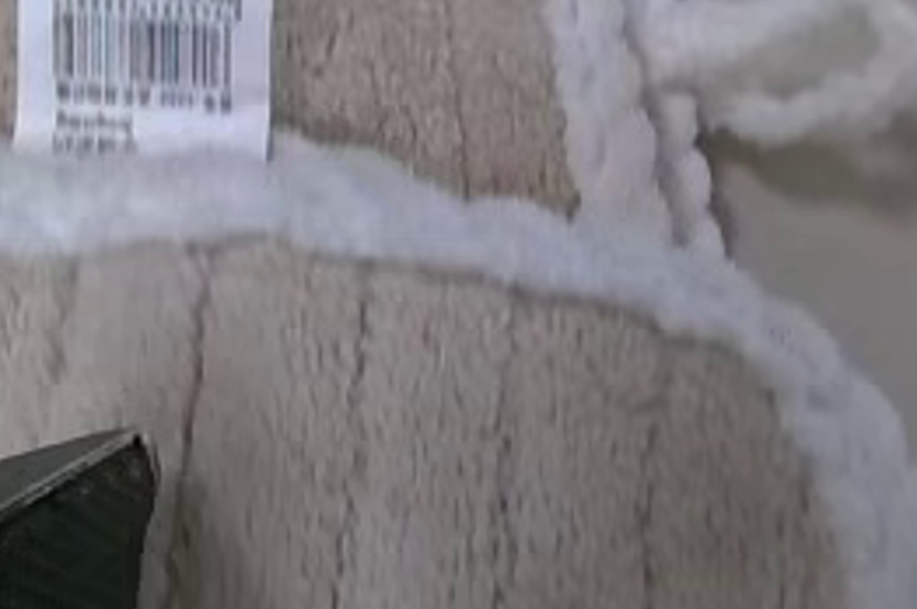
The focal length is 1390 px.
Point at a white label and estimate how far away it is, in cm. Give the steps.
Position in the image: (145, 50)
Opposite edges: (20, 53), (271, 62)
Size in the image = √((271 - 20)² + (62 - 53)²) = 251 px
Physical size ≈ 2.3 cm
Distance = focal length · physical size / size in the image = 1390 · 2.3 / 251 = 12.7 cm
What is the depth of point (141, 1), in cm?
13.2
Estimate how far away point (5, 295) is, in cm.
11.3
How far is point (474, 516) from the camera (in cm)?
10.0
